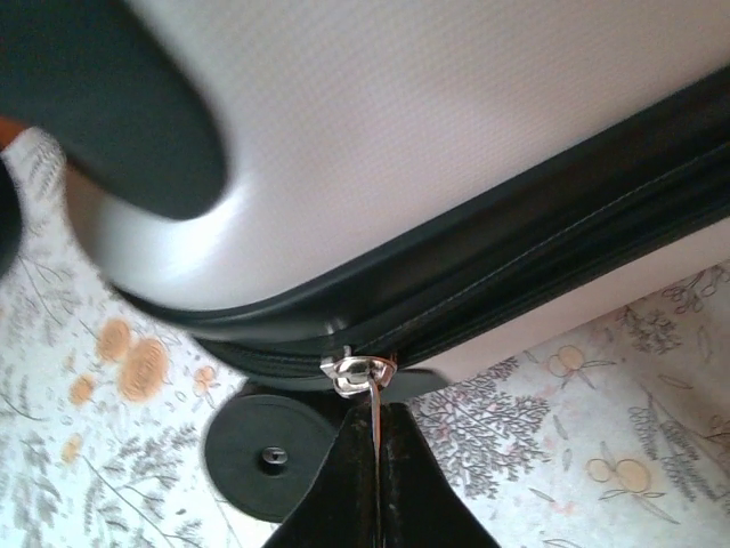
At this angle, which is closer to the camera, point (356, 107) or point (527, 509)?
point (356, 107)

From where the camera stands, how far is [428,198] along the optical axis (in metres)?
0.076

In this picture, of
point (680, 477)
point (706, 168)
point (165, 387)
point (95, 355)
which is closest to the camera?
point (706, 168)

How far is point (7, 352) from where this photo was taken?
1.132 ft

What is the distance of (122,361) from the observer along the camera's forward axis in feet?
0.952

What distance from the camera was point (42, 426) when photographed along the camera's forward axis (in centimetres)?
29.8

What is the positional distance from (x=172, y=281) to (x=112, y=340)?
265 millimetres

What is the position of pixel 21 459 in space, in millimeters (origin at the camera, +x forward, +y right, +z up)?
(295, -232, -121)

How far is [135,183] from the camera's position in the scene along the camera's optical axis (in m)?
0.066

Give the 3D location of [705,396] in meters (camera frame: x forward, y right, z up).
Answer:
(0.163, 0.126, -0.044)

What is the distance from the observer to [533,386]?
18.7 cm

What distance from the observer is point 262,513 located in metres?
0.175

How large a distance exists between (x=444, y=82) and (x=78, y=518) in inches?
12.40

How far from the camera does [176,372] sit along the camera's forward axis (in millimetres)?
269

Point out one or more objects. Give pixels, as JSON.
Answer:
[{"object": "black zipper band", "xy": [513, 257]}]

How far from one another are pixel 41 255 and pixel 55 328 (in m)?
0.085

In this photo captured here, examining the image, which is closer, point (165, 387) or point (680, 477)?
point (680, 477)

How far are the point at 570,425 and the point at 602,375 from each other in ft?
0.079
